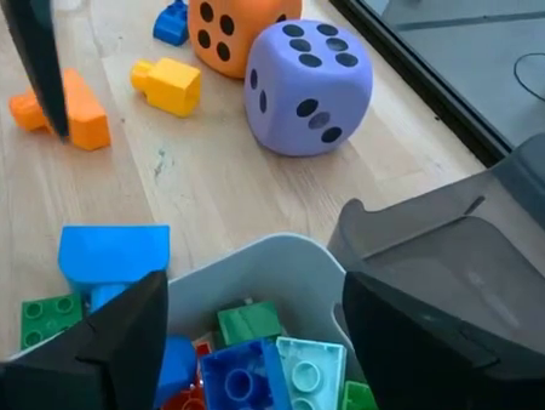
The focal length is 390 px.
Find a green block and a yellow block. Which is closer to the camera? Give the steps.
Green block: pixel (247, 322), depth ≈ 20.8 cm
Yellow block: pixel (166, 80), depth ≈ 31.7 cm
Compare the depths: 20.8 < 31.7
Closer: green block
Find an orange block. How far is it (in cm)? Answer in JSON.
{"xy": [89, 123], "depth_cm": 28.5}
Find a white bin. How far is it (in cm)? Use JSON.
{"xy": [285, 272], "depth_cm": 20.4}
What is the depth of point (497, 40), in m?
2.244
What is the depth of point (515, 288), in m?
0.275
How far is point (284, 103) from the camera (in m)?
0.277
